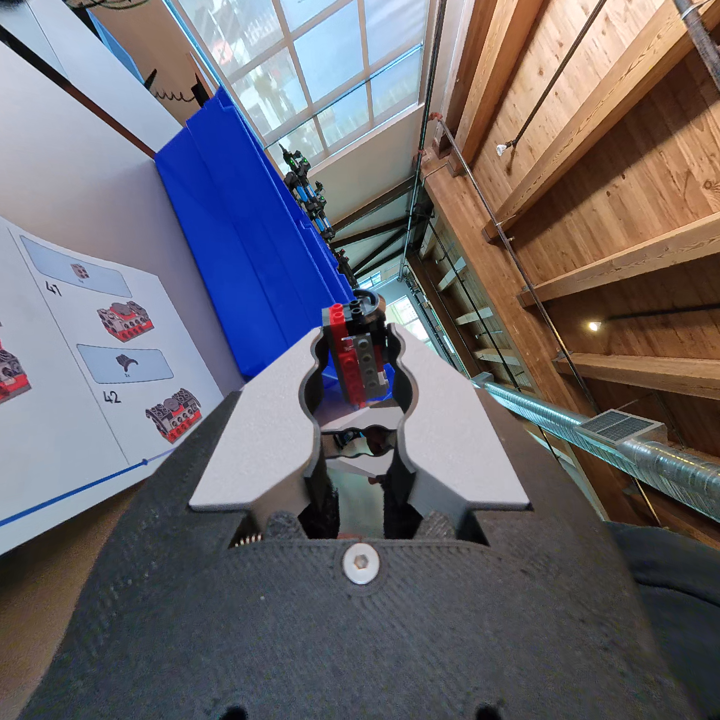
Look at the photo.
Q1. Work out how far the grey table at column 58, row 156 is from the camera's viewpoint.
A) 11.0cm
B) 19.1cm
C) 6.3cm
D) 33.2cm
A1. B) 19.1cm

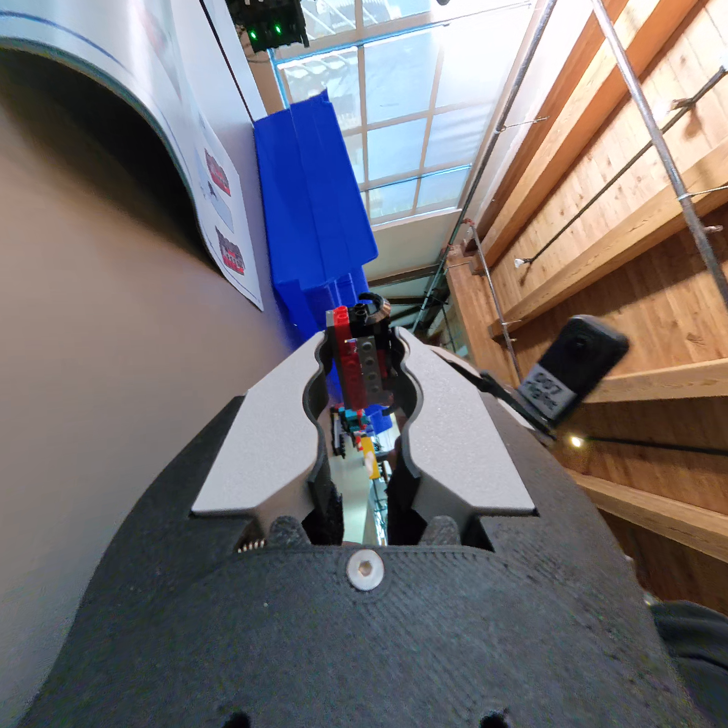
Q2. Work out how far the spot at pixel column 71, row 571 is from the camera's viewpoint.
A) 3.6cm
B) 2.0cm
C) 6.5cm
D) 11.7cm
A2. C) 6.5cm

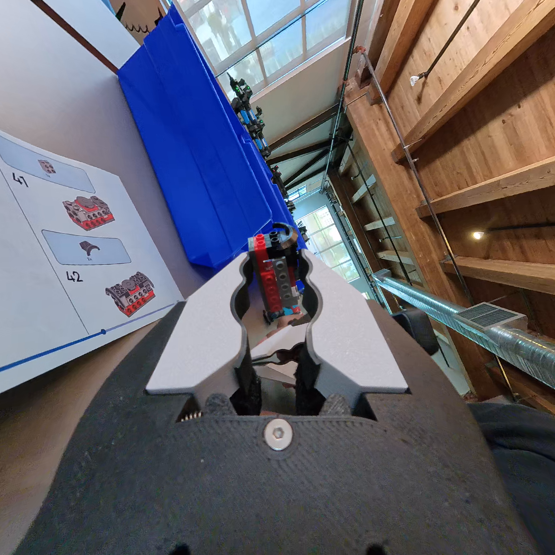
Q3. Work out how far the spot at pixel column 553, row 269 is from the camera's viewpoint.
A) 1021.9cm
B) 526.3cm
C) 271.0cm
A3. C) 271.0cm

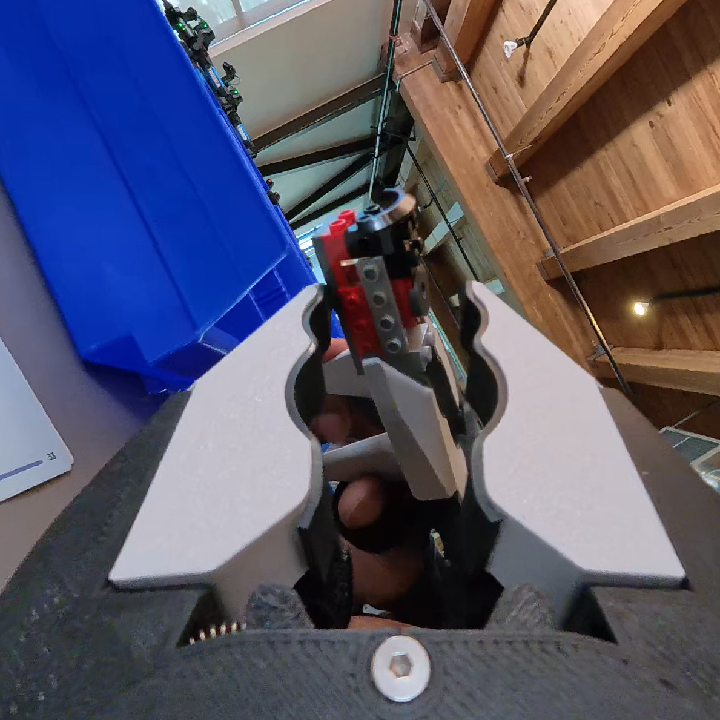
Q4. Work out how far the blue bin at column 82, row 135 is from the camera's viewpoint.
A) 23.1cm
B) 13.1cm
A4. A) 23.1cm

